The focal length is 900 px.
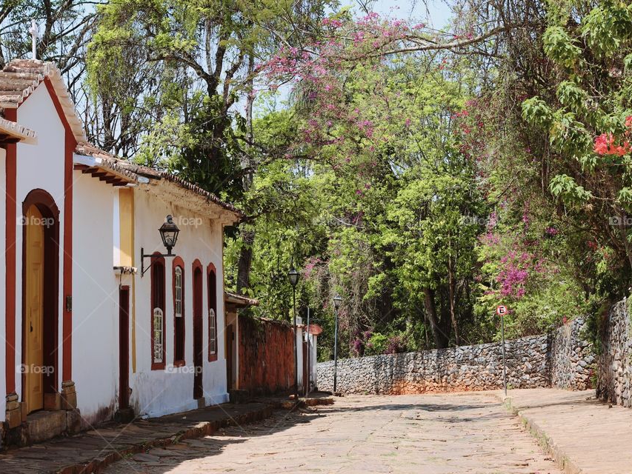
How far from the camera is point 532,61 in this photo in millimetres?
15816

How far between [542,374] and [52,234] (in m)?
22.7

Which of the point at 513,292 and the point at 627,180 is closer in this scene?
the point at 627,180

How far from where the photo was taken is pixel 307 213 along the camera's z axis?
83.1 feet

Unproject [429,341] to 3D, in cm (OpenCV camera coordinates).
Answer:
(506, 465, 4028)

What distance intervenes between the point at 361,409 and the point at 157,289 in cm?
772

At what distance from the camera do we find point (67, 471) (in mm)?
9269

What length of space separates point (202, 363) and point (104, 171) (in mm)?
7361

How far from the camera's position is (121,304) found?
51.2 feet

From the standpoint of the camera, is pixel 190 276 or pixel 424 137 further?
pixel 424 137

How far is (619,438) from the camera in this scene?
36.2 ft

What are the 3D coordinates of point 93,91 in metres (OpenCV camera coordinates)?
(-6.04, -3.96, 24.54)

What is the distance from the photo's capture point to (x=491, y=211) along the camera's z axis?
108 feet

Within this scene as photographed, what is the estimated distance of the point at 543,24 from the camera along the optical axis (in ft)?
49.3

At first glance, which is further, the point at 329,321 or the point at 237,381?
the point at 329,321

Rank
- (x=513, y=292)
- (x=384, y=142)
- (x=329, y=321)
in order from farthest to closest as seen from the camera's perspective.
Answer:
1. (x=329, y=321)
2. (x=384, y=142)
3. (x=513, y=292)

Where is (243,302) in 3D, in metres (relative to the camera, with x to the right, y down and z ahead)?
(-1.96, 1.77, 24.38)

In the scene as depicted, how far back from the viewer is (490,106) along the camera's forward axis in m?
17.3

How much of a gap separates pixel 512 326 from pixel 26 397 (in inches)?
967

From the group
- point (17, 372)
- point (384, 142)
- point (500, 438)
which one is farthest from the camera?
point (384, 142)

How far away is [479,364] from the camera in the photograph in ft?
115

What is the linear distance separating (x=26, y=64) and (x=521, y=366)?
24045mm

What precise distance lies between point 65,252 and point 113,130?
16527 mm
